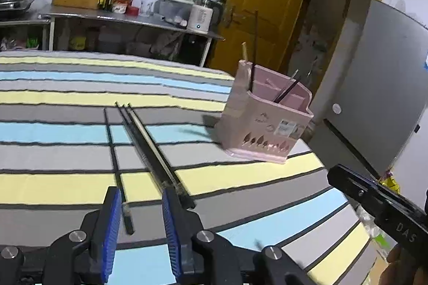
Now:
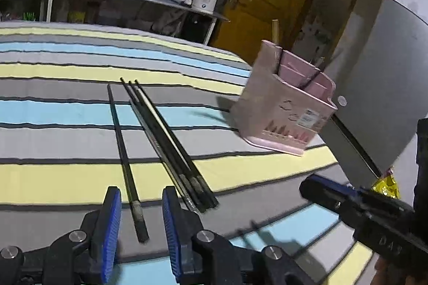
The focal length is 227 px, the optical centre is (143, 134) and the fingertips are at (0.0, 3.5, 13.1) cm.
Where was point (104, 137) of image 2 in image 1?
[100, 152]
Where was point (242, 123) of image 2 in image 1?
[224, 136]
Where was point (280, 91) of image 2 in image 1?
[254, 105]
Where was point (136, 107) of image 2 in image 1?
[128, 126]
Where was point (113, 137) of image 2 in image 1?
[108, 152]
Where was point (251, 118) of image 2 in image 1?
[232, 132]
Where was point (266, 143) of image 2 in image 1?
[247, 153]
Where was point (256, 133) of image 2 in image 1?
[236, 145]
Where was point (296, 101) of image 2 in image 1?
[270, 113]
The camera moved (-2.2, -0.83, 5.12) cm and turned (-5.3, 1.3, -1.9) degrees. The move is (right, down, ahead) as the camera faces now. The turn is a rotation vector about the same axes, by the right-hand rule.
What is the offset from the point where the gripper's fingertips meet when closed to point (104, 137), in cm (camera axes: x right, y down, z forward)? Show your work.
In image 1: (100, 152)
Lens distortion: small
Without the rotation = (100, 152) rotated by (5.3, -1.3, 1.9) degrees = (95, 129)
Shift in x = 95 − 104 = -9 px, too small to triangulate
Depth by eye ≈ 25.3 cm
Right of the camera = (x − centre x) × depth / focal length = (104 − 143) × 25.3 / 227 = -4.3 cm
Down from the camera = (y − centre y) × depth / focal length = (137 − 134) × 25.3 / 227 = 0.3 cm
From the fingertips = (right, down, depth) − fingertips = (-4.3, 0.3, 25.3) − (0.0, 3.5, 13.1) = (-4.3, -3.2, 12.2) cm
Would the fingertips close on that exact spot? no
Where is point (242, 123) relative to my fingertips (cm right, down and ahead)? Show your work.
In image 1: (224, 136)
Lens distortion: too large to triangulate
Depth by eye ≈ 33.3 cm
Right of the camera ≈ 15.6 cm
Down from the camera ≈ -1.7 cm
From the fingertips = (right, down, depth) − fingertips = (15.6, -1.7, 33.3) − (0.0, 3.5, 13.1) = (15.6, -5.2, 20.2) cm
Would the fingertips close on that exact spot? no
